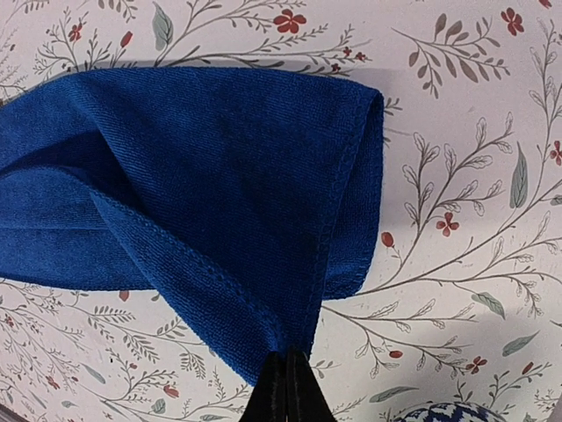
Q: Need to know if the point at column 106, row 296 is further from the camera than the point at column 516, row 211. Reply YES or NO.
A: YES.
Q: Say the depth of the point at column 190, row 167.
A: 0.14 m.
Q: what is distance of the point at column 242, row 207 to the camera
A: 0.14 m.
Q: Tell me the distance from the camera to the point at column 345, row 312.
A: 0.15 m.
Q: Where along the depth axis is the point at column 205, row 163, counting from the camera?
A: 0.14 m.
Q: Camera-to-point at column 460, row 392 range?
A: 0.15 m.
